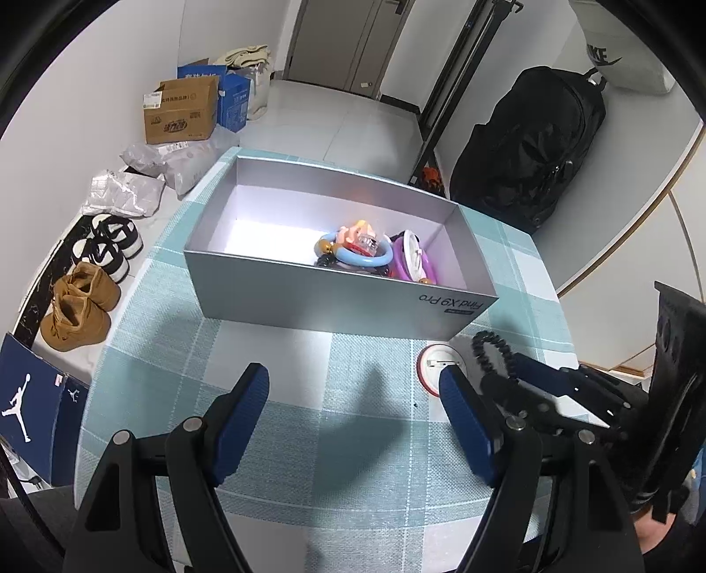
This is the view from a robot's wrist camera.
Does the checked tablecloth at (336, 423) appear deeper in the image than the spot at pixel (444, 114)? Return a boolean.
False
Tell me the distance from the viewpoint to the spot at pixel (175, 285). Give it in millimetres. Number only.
160
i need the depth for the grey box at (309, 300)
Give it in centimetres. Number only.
14.5
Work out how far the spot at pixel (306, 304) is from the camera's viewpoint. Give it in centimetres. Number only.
14.8
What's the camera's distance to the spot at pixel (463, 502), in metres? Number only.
0.131
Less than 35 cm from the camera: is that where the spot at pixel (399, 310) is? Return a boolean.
True
